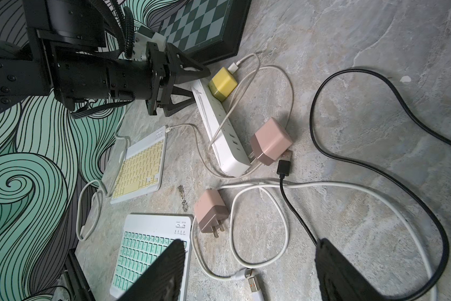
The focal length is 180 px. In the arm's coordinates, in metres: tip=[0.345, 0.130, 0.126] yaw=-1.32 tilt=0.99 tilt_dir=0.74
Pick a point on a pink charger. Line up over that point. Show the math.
Pink charger: at (271, 140)
Going straight down, the gripper lands at: (317, 235)
Error right in the image ≈ -0.034 m
Error up in the image ≈ 0.098 m
Image right, in the arm's axes = (cos(yaw), sin(yaw)) = (cos(-1.32), sin(-1.32)) = (0.248, -0.969)
Image up, in the arm's axes = (-sin(yaw), cos(yaw)) = (0.969, 0.248)
Move = error right × image right + error up × image up = -0.034 × (0.248, -0.969) + 0.098 × (0.969, 0.248) = (0.087, 0.057) m
Goal = tip + move = (0.345, 0.130) + (0.087, 0.057) = (0.432, 0.187) m
Distance to move = √(0.087² + 0.057²) = 0.104 m
Lined up to begin with (within 0.02 m)? 0.104 ≥ 0.02, so no
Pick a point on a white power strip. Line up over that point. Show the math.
White power strip: at (224, 132)
Going straight down, the gripper lands at: (317, 235)
Error right in the image ≈ -0.104 m
Error up in the image ≈ 0.123 m
Image right, in the arm's axes = (cos(yaw), sin(yaw)) = (cos(-1.32), sin(-1.32)) = (0.248, -0.969)
Image up, in the arm's axes = (-sin(yaw), cos(yaw)) = (0.969, 0.248)
Move = error right × image right + error up × image up = -0.104 × (0.248, -0.969) + 0.123 × (0.969, 0.248) = (0.093, 0.131) m
Goal = tip + move = (0.345, 0.130) + (0.093, 0.131) = (0.438, 0.261) m
Distance to move = √(0.093² + 0.131²) = 0.161 m
Lined up to begin with (within 0.02 m)? 0.161 ≥ 0.02, so no
